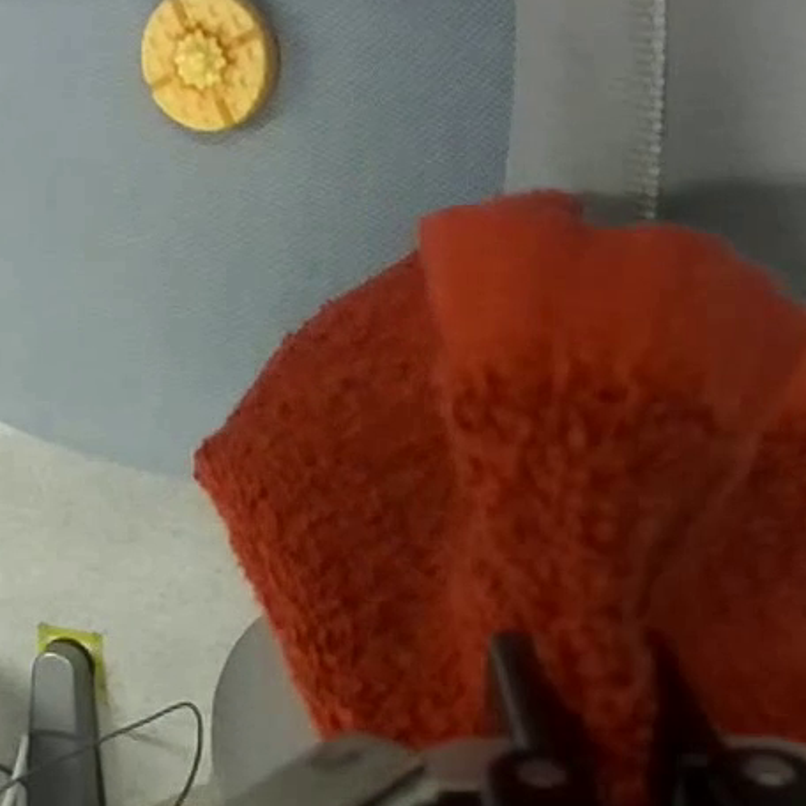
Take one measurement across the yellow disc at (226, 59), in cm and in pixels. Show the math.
Physical span ≈ 7.2 cm
Edges: (142, 59), (274, 59)
Apparent span = 274 - 142 = 132 px
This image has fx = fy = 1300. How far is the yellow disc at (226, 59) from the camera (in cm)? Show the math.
Distance = focal length * physical span / apparent span = 1300 * 7.2 / 132 = 70.9 cm
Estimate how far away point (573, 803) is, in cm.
11.7
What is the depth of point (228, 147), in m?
0.707
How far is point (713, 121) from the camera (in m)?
0.243
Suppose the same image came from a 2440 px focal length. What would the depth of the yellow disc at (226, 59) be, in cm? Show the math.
Distance = focal length * physical span / apparent span = 2440 * 7.2 / 132 = 133.1 cm
